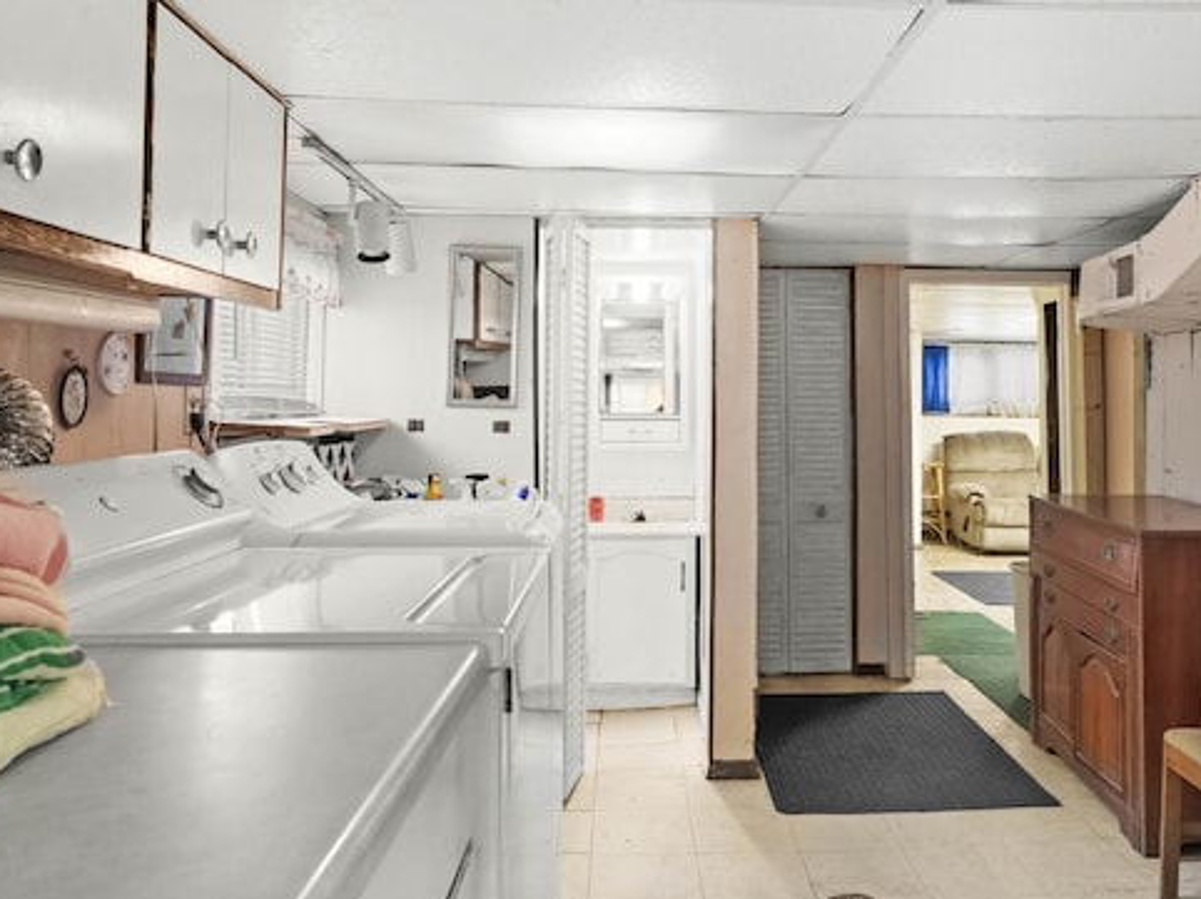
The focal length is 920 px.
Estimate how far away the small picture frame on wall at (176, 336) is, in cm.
223.2
